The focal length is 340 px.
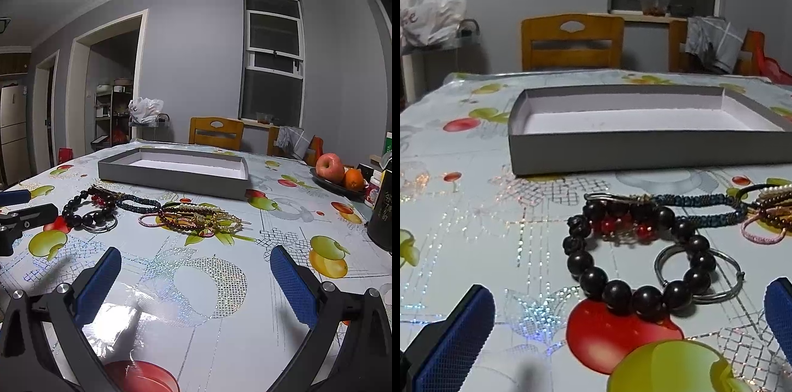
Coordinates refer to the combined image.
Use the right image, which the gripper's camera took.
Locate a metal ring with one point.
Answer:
(740, 277)

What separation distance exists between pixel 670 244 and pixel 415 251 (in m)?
0.163

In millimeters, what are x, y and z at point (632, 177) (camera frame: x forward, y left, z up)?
(282, -30, 16)

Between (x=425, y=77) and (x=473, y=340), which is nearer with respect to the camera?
(x=473, y=340)

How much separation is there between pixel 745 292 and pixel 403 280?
19.5 centimetres

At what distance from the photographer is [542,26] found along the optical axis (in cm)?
122.0

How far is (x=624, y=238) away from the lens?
20.8cm

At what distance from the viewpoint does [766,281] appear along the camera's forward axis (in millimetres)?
169

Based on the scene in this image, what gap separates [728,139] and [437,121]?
0.382m

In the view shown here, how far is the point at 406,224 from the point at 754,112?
15.91 inches

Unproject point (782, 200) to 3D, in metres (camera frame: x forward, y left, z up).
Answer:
(0.237, -0.147, -0.004)

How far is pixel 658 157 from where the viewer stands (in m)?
0.288

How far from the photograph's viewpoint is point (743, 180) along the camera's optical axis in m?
0.278

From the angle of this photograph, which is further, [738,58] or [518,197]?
[738,58]

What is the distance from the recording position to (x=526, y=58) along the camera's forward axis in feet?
4.141

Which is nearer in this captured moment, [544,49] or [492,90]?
[492,90]

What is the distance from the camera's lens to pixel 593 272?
0.161 m

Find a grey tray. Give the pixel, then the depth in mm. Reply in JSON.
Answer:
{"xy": [652, 151], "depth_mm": 284}

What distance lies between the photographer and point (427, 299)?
0.159 m

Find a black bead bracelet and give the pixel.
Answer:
(639, 263)
